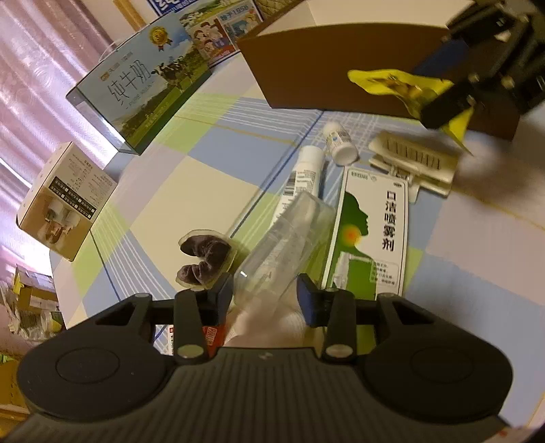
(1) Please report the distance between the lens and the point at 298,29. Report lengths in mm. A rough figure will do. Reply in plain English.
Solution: About 214 millimetres.
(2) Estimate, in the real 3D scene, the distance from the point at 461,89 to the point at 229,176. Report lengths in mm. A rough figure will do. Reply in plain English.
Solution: Close to 265 millimetres.
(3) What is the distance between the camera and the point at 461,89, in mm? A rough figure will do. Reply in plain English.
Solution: 96 millimetres or so.
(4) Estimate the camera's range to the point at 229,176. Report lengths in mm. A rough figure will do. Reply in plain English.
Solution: Approximately 310 millimetres.
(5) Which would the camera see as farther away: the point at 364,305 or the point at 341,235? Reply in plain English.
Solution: The point at 341,235 is the farther one.
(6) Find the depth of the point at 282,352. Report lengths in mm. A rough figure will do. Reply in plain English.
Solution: 61 millimetres from the camera.
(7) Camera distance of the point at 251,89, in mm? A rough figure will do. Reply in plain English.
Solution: It's 414 millimetres away.
